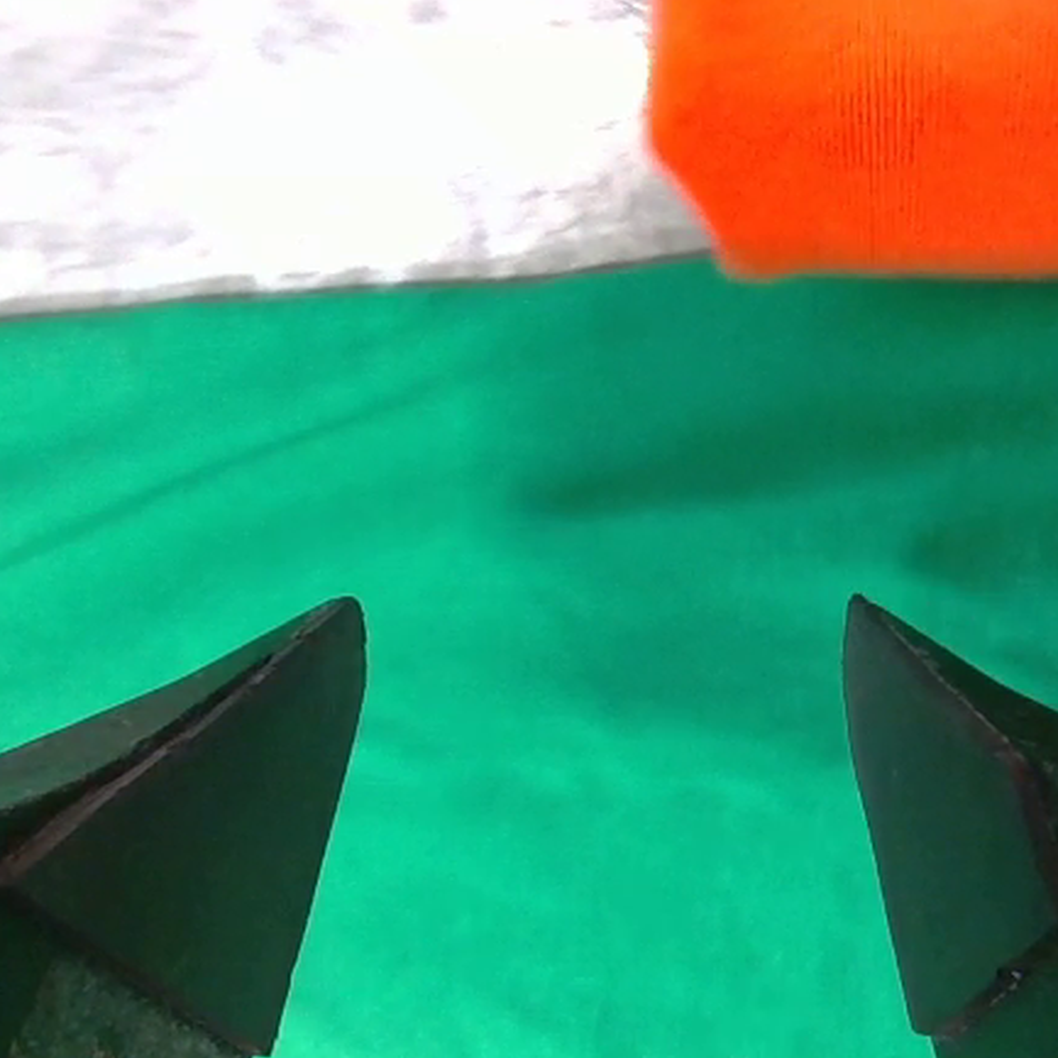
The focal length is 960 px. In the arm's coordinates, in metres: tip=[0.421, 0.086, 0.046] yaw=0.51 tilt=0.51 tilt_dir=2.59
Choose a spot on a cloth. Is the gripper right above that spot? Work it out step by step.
Cloth: pixel (1000, 98)
Where the gripper would land: (644, 545)
Offset right in the picture ≈ 0.046 m
Offset up in the picture ≈ 0.076 m
Picture right, in the arm's axes = (cos(yaw), sin(yaw)) = (cos(0.51), sin(0.51)) = (0.873, 0.488)
Picture up, in the arm's axes = (-sin(yaw), cos(yaw)) = (-0.488, 0.873)
Move = offset right × picture right + offset up × picture up = 0.046 × (0.873, 0.488) + 0.076 × (-0.488, 0.873) = (0.003, 0.089) m
Goal = tip + move = (0.421, 0.086) + (0.003, 0.089) = (0.424, 0.175) m
Length of the move = √(0.003² + 0.089²) = 0.089 m
Lined up (within 0.02 m)? 0.089 ≥ 0.02, so no
